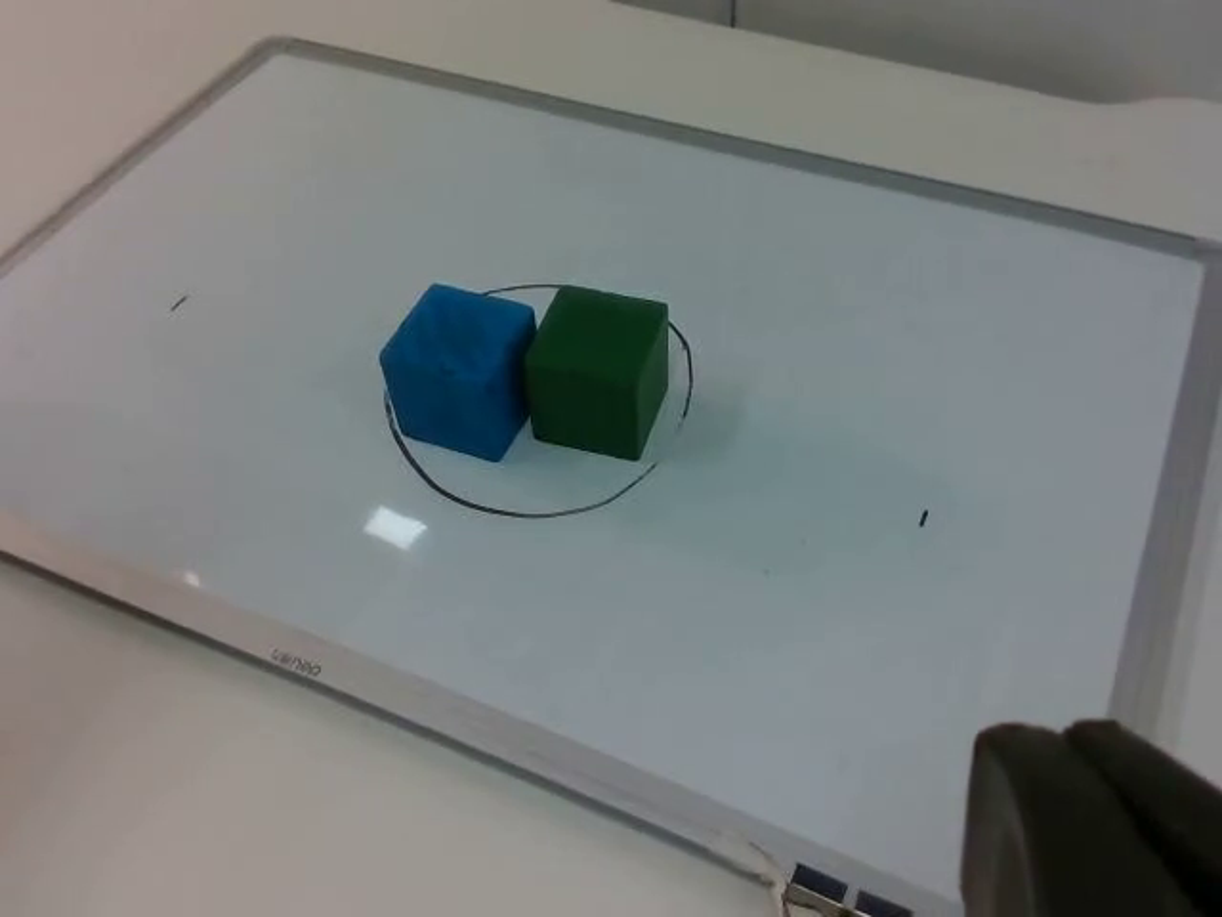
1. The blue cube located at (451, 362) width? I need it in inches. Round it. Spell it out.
two inches
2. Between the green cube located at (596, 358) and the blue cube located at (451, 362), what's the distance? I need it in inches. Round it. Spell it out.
two inches
